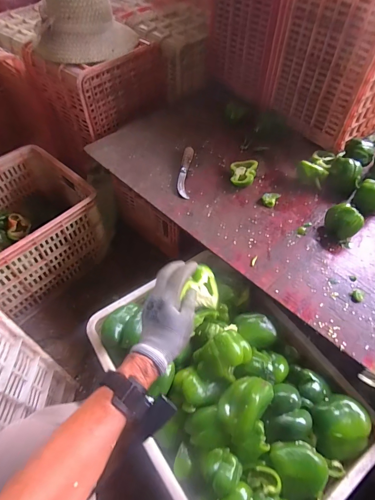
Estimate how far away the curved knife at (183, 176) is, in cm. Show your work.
Edge pixels: (188, 146), (182, 198)
Actual span parallel to the image plane ≈ 14.0 cm
Span in pixels = √((188 − 182)² + (198 − 146)²) = 52 px
Focal length ≈ 310 px
Distance = focal length × actual span ÷ span in pixels = 310 × 14.0 ÷ 52 = 83.5 cm
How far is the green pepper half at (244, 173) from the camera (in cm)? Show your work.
Edge pixels: (229, 168), (257, 168)
Actual span parallel to the image plane ≈ 7.4 cm
Span in pixels = 257 − 229 = 28 px
Distance = focal length × actual span ÷ span in pixels = 310 × 7.4 ÷ 28 = 81.9 cm
